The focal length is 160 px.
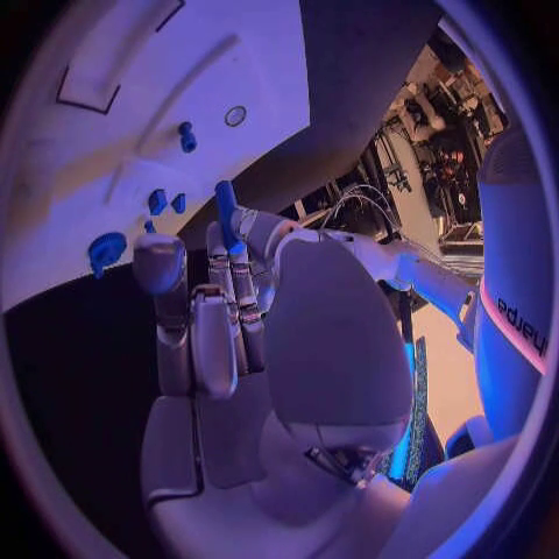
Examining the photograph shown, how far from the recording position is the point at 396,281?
36.6 cm

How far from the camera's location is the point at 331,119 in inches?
7.57

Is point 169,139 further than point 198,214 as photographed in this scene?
No

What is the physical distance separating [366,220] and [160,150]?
134.3cm

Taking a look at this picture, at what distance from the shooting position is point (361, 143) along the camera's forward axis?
315 mm

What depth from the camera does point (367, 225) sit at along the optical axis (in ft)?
3.642

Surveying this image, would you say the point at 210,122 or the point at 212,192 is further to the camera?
the point at 212,192

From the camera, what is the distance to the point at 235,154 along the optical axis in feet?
0.577

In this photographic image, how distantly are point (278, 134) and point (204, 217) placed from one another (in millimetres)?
197

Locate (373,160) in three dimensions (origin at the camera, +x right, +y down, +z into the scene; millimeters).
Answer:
(355, -348, 437)

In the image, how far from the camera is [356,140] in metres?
0.290

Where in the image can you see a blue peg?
(225,206)

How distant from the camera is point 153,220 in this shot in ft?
0.592

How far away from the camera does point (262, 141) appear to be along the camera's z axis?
7.06 inches

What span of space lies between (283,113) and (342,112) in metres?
0.120

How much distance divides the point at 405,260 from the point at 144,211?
0.579 metres

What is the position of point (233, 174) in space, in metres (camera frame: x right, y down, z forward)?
(-0.066, -0.132, 0.217)

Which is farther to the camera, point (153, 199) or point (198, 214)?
point (198, 214)
